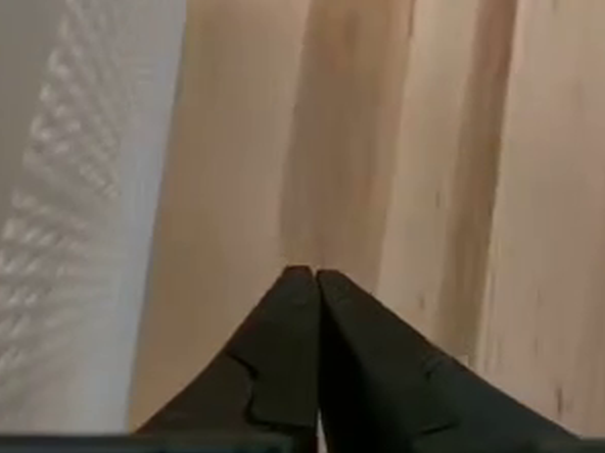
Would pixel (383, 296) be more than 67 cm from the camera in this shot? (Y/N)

N

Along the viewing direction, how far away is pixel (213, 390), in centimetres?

6.6

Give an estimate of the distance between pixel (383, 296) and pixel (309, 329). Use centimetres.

19.8

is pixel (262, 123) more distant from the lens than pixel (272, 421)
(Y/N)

Y

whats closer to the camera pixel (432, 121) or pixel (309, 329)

pixel (309, 329)

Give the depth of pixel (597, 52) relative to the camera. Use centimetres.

29.4

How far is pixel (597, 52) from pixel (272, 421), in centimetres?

28.4

